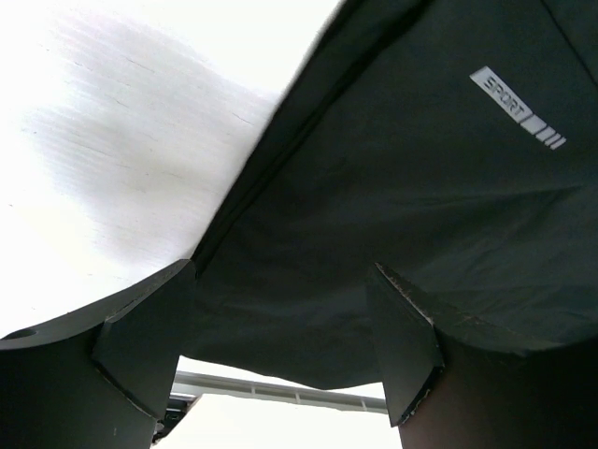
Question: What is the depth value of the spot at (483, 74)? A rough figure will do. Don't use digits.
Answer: seventeen centimetres

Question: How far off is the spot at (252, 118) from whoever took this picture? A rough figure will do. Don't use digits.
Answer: seventeen centimetres

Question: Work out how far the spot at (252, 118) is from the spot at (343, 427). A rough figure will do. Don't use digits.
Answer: forty centimetres

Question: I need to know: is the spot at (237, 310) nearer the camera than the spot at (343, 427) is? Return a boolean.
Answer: true

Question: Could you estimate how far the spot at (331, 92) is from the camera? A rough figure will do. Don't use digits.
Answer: sixteen centimetres

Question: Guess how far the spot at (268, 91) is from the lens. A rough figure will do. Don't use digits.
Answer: sixteen centimetres

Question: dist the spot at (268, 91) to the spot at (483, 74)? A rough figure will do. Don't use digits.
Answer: ten centimetres

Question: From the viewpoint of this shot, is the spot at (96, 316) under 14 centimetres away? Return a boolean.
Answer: true

